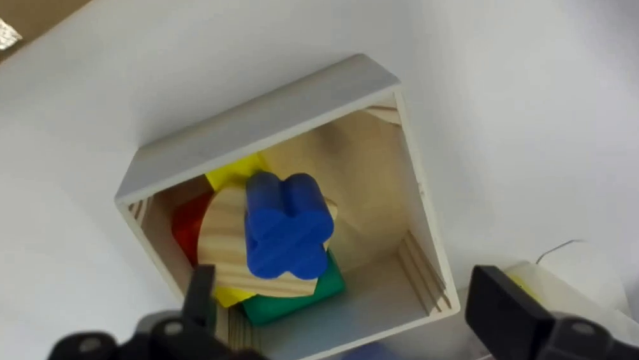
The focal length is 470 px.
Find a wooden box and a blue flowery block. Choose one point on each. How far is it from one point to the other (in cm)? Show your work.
Wooden box: pixel (256, 129), depth ≈ 21.2 cm
Blue flowery block: pixel (291, 240), depth ≈ 20.5 cm
Gap in the image plane ≈ 5.2 cm
Depth gap = 21.2 - 20.5 = 0.7 cm
Distance = sqrt(gap in the image plane^2 + depth gap^2) = sqrt(5.2^2 + 0.7^2) = 5.2 cm
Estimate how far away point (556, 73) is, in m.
0.250
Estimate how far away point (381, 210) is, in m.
0.284
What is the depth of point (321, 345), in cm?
26.8
